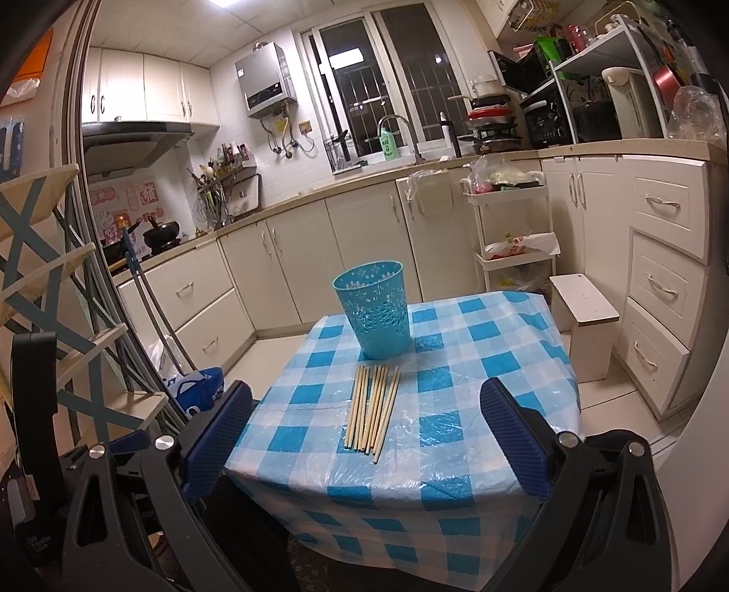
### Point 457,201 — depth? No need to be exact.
1.2 meters.

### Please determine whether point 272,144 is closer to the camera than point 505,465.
No.

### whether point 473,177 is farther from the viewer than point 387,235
No.

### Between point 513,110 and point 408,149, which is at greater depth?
Point 408,149.

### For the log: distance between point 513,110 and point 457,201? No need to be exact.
0.9 meters.

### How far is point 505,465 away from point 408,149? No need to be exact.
2.0 meters.

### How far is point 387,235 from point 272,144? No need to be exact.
1.2 meters.

